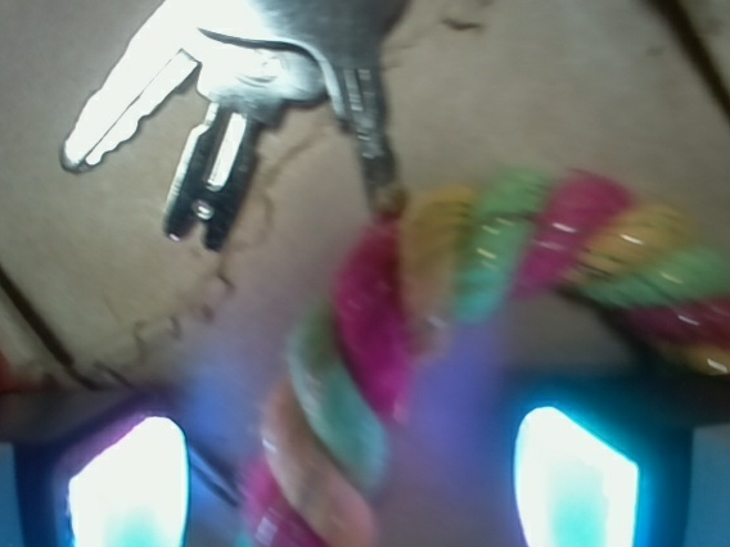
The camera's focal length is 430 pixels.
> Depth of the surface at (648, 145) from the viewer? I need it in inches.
approximately 2.6 in
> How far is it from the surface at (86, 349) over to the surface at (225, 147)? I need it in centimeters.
approximately 3.7 cm
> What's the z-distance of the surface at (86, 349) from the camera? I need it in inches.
approximately 2.4 in
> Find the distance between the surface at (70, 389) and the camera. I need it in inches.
approximately 2.3 in
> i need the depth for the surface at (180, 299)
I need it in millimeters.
approximately 61 mm
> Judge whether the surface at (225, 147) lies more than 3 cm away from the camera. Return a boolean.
true
